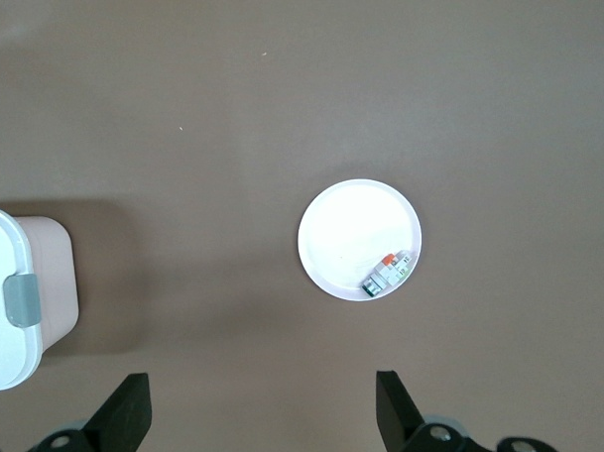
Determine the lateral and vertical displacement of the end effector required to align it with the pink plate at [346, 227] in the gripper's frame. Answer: 10.3 centimeters to the right, then 2.8 centimeters up
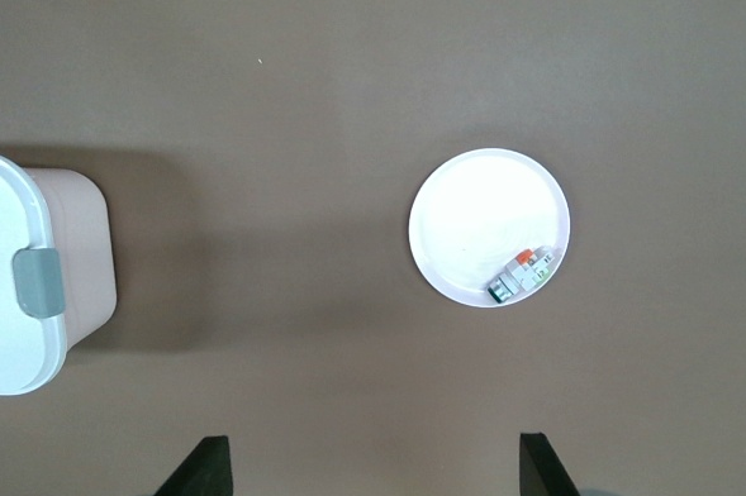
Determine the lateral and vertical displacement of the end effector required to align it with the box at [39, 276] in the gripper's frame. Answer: 32.4 centimeters to the left, then 1.7 centimeters up
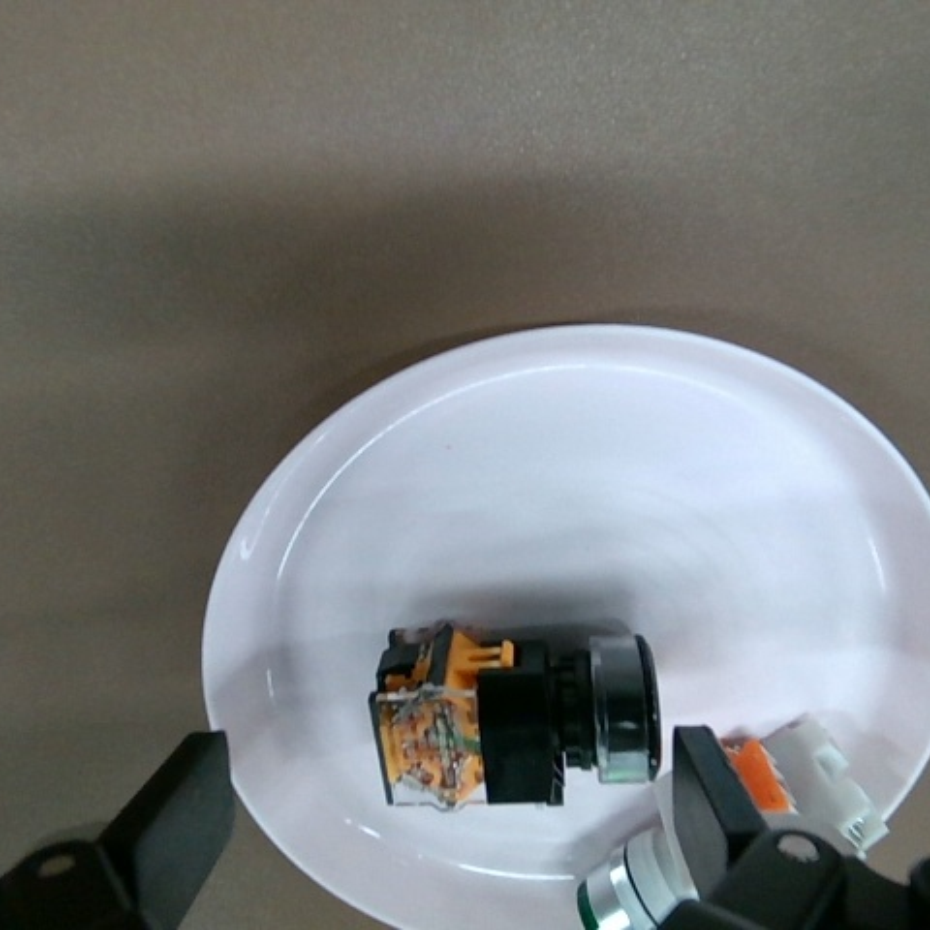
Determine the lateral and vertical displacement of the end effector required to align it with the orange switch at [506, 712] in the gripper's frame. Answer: 1.2 centimeters to the right, then 0.2 centimeters up
